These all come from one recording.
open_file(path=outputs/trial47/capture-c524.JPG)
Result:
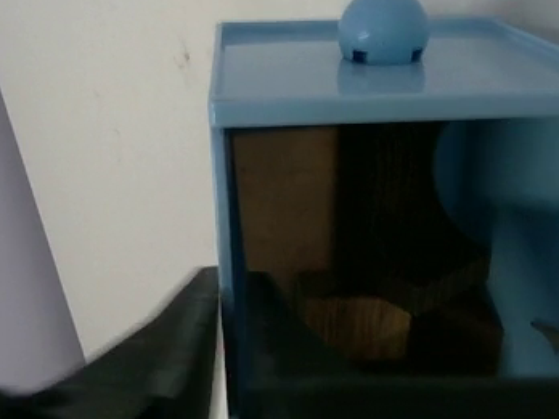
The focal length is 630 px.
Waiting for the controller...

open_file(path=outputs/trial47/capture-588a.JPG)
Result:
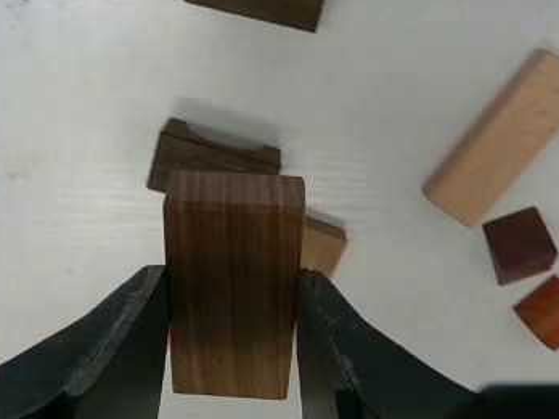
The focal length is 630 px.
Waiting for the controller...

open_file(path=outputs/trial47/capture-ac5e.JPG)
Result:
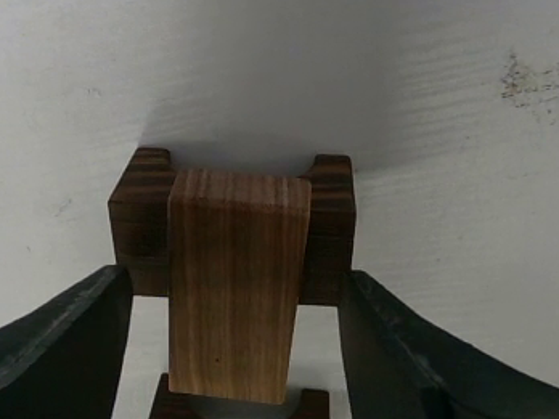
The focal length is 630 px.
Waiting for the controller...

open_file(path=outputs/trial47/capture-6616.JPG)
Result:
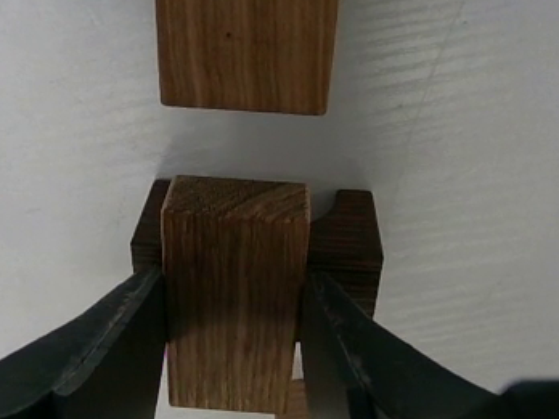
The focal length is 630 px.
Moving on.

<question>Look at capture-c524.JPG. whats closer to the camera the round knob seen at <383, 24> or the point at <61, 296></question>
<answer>the round knob seen at <383, 24></answer>
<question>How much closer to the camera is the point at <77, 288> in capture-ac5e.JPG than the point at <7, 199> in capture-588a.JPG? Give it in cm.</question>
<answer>20.6 centimetres</answer>
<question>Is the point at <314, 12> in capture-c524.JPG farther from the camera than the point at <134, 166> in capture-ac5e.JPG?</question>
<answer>yep</answer>
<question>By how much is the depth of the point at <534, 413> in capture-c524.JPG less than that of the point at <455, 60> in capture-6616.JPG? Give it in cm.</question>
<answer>11.7 centimetres</answer>
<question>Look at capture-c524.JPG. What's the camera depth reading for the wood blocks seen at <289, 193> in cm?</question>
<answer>15.6 centimetres</answer>
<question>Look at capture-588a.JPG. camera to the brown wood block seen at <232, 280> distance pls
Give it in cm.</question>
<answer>14.0 centimetres</answer>
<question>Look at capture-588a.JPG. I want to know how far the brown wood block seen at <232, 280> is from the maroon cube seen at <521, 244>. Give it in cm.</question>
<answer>23.3 centimetres</answer>
